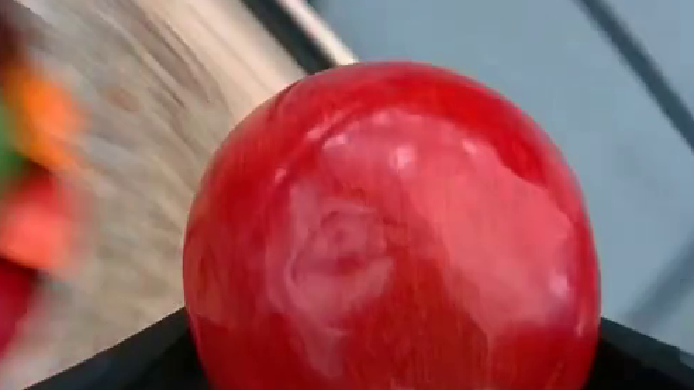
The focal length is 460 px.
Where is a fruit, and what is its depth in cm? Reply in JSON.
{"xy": [390, 268], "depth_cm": 6.7}
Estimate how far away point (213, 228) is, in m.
0.074
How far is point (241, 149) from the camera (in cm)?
7.4
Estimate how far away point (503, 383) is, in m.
0.069
